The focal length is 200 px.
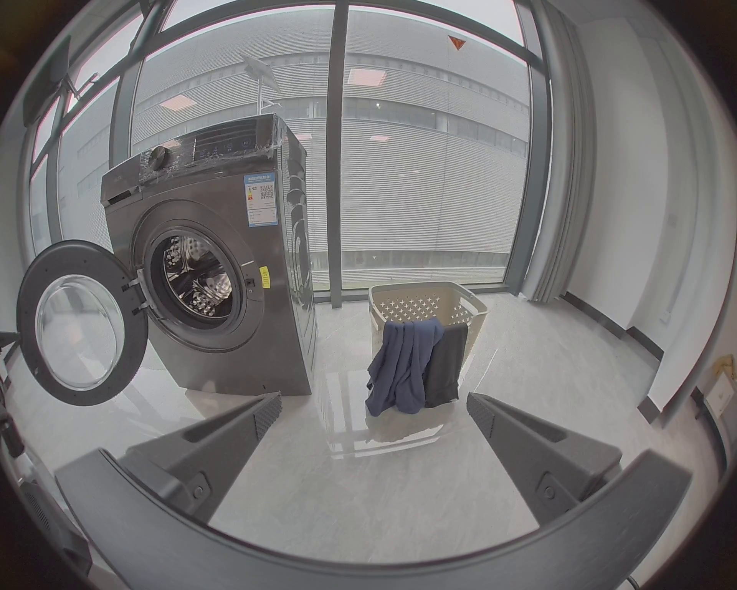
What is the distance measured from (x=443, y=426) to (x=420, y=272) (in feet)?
3.479

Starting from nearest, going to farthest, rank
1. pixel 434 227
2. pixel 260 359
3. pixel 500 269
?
pixel 260 359 < pixel 434 227 < pixel 500 269

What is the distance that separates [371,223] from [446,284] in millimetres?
661

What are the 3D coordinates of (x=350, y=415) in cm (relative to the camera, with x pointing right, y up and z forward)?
(-6.3, -41.9, 62.0)

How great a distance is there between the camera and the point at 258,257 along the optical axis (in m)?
0.417

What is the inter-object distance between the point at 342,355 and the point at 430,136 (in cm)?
135.1

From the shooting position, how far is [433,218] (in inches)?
49.54

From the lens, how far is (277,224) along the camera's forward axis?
1.289 feet

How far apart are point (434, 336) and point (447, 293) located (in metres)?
0.325

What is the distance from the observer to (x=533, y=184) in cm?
114.4

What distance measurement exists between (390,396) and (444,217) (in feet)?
3.867

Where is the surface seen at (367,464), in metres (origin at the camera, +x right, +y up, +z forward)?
(-0.005, -0.499, 0.473)

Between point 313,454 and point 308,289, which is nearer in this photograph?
point 313,454

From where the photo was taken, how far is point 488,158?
1103mm

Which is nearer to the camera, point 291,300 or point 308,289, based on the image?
point 291,300

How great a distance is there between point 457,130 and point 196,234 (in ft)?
4.842

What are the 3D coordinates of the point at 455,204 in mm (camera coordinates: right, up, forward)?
(595, 613, 1236)

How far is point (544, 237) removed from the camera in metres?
1.180

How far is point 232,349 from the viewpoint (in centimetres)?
52.9

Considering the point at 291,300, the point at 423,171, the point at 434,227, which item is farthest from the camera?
the point at 434,227

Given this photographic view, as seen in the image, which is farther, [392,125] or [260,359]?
[392,125]

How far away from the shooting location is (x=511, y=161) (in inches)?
44.38

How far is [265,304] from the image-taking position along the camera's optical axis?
47.3 centimetres
